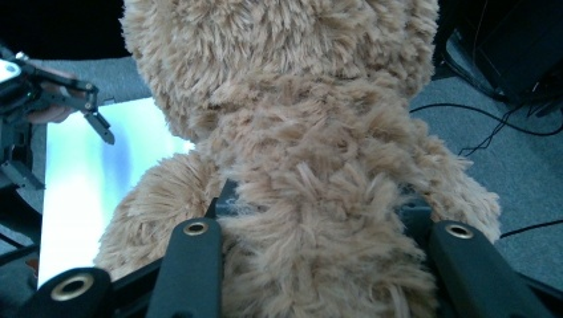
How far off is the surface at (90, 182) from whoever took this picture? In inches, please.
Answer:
18.4 in
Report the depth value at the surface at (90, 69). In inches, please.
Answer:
56.7 in
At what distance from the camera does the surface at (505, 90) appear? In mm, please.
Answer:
1389 mm
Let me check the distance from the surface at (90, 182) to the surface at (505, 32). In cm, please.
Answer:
169.6 cm
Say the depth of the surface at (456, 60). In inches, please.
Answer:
60.2 in
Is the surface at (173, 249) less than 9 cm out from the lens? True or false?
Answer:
true
